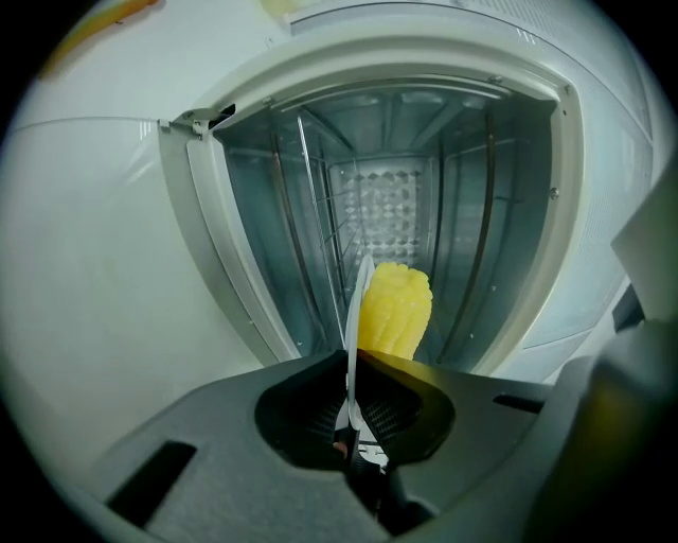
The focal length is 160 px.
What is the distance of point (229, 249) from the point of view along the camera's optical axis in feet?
0.427

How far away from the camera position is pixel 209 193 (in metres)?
0.103

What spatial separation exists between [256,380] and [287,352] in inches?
6.13

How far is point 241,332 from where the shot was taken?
0.154 m

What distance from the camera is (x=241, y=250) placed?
0.134 m

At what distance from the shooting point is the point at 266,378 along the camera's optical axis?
0.207ft

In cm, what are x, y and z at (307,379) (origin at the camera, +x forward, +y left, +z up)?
(6.6, 1.7, -5.0)

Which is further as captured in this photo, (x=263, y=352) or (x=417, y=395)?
(x=263, y=352)

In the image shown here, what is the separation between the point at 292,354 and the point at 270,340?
40 millimetres

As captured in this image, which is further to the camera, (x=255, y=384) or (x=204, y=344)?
(x=204, y=344)

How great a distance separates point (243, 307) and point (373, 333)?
0.140m

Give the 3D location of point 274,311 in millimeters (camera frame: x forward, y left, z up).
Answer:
(176, 81, -46)

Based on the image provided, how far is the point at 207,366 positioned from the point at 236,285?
0.085m

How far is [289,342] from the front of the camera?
200 millimetres

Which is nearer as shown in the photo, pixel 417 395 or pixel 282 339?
pixel 417 395

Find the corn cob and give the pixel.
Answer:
(394,310)

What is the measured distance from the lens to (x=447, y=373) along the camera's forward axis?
0.061 m

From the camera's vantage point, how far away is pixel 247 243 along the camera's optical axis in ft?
0.454
